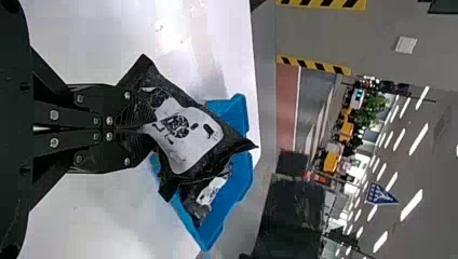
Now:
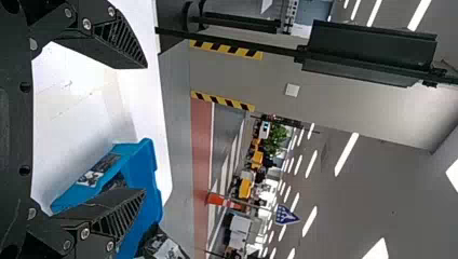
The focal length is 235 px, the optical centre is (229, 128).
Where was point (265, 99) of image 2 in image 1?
[365, 59]
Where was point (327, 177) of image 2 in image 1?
[442, 156]
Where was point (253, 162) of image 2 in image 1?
[341, 134]
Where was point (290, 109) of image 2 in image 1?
[399, 70]
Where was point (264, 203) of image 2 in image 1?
[351, 179]
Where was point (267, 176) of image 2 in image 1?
[357, 150]
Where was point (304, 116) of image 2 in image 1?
[418, 78]
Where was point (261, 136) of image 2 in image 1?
[353, 106]
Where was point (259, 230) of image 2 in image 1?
[344, 206]
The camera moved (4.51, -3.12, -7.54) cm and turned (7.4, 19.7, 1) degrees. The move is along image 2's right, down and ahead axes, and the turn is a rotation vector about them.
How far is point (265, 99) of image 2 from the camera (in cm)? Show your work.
In image 1: (365, 59)
Lens distortion: small
Without the rotation = (365, 59) rotated by (-7.4, -19.7, -1) degrees = (269, 96)
Parallax in x = 269 - 265 = 4 px, too small to triangulate
Estimated depth ≈ 260.4 cm
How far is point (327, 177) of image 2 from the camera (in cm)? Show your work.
In image 1: (442, 156)
Lens distortion: small
Without the rotation = (442, 156) rotated by (-7.4, -19.7, -1) degrees = (329, 176)
Parallax in x = 329 - 327 = 2 px, too small to triangulate
Estimated depth ≈ 540.4 cm
